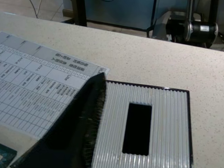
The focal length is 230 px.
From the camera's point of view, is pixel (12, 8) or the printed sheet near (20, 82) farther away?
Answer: pixel (12, 8)
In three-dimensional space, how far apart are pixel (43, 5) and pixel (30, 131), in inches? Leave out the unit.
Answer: 71.5
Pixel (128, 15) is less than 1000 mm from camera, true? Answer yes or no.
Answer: no
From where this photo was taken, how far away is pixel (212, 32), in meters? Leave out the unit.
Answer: 1.232
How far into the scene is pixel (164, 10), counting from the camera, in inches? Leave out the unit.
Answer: 71.6
